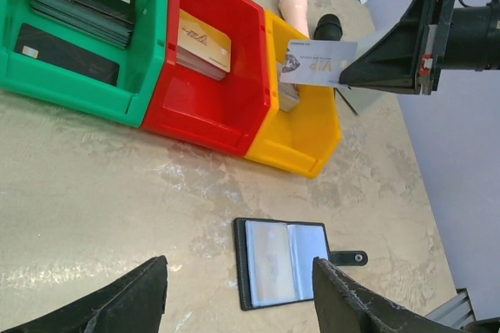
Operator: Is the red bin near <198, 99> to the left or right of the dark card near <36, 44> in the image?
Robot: right
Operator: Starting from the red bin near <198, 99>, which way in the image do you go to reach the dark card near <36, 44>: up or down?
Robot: up
